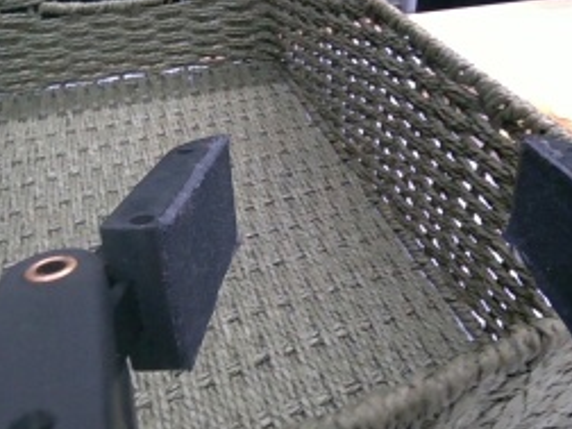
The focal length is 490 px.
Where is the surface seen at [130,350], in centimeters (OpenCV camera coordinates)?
(-2.4, 2.1, 8.1)

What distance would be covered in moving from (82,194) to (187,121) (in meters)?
0.095

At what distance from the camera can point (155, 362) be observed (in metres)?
0.083

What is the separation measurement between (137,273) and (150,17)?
14.18 inches

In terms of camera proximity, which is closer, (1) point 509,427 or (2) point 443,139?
(1) point 509,427

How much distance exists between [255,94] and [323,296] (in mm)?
212

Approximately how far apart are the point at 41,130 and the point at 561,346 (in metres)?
0.363

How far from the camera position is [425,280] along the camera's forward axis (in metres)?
0.250

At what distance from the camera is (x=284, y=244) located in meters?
0.275

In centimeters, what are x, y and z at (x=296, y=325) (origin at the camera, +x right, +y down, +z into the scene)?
(0.6, 5.2, 23.4)

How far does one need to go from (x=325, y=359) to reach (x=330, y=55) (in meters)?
0.191

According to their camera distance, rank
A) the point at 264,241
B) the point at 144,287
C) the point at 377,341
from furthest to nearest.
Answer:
the point at 264,241
the point at 377,341
the point at 144,287

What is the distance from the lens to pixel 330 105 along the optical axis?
0.335 metres

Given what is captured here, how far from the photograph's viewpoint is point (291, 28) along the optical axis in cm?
37.5

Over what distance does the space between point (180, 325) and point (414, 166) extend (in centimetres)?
18.8

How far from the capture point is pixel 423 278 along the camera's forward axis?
0.251m

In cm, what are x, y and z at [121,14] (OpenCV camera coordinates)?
(-12.2, -15.1, 38.6)

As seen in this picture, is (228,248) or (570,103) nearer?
(228,248)

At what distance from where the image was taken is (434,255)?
0.249 metres

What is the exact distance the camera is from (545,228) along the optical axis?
93mm

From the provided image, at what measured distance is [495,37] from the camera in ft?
1.648

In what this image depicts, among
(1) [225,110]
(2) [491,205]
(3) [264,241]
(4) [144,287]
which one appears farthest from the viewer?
(1) [225,110]

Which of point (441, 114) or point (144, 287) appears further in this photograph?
point (441, 114)
